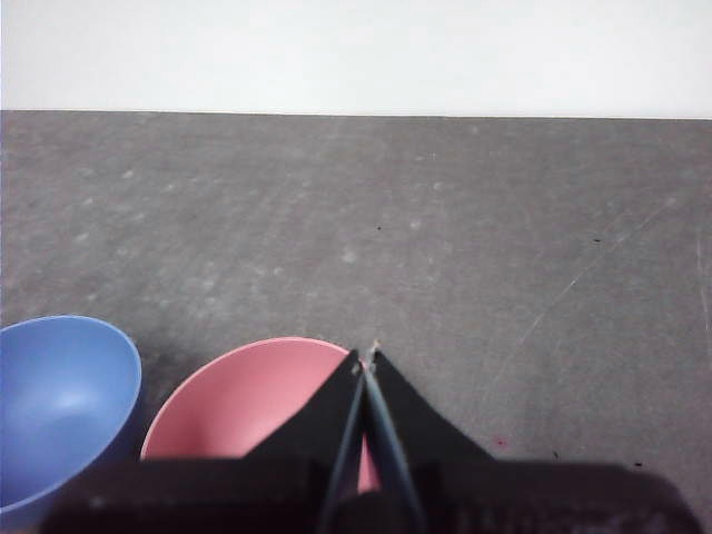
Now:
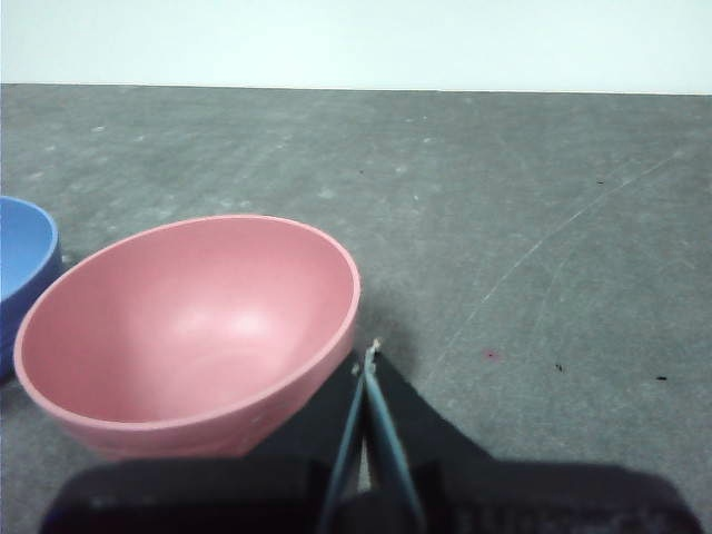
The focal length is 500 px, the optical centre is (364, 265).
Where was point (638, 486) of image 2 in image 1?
on the gripper
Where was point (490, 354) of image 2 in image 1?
[499, 442]
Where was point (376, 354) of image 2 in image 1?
on the gripper
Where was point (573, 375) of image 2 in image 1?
hidden
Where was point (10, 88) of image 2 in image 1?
[31, 117]
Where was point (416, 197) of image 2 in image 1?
[431, 260]
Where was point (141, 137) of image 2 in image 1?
[171, 185]
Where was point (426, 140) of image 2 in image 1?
[436, 186]
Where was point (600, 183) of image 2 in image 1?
[597, 240]
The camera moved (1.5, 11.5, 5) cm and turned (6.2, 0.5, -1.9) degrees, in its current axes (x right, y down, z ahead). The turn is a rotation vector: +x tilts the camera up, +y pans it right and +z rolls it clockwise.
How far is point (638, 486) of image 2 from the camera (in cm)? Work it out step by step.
Same point in image 1: it moves with the camera, so can't triangulate
Depth by eye ≈ 5.5 cm
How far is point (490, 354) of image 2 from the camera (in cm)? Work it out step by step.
Same point in image 1: (499, 442)
Lens distortion: small
Corrected for the turn = (499, 442) rotated by (-6.2, -0.5, 1.9) degrees = (493, 510)
Parallax in y = 510 − 354 = 156 px
Pixels from centre = 510 − 265 = 245 px
Depth = (focal length × move down − pixels from centre × move ahead) ÷ parallax = (500 × 11.5 − 245 × 5) ÷ 156 = (5750 − 1225) ÷ 156 = 4525 ÷ 156 = 29.0 cm
